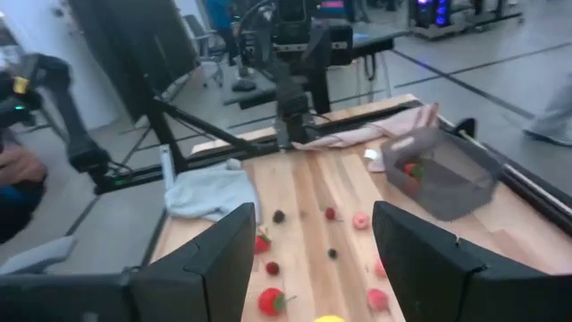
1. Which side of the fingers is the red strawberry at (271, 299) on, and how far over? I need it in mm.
left: 35 millimeters
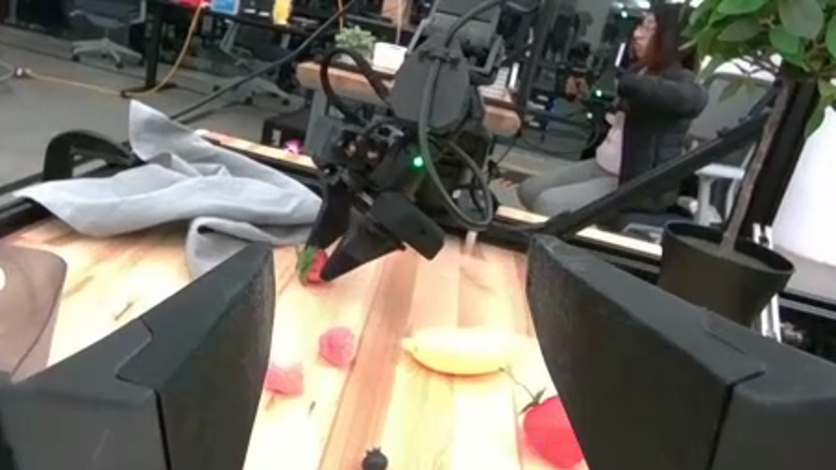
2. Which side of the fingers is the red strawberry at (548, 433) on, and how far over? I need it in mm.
right: 125 millimeters
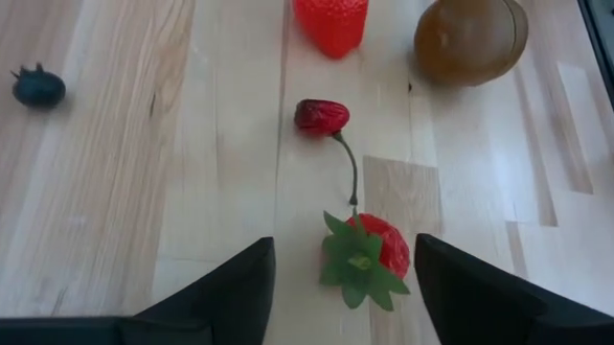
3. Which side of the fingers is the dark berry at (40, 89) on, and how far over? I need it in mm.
left: 107 millimeters
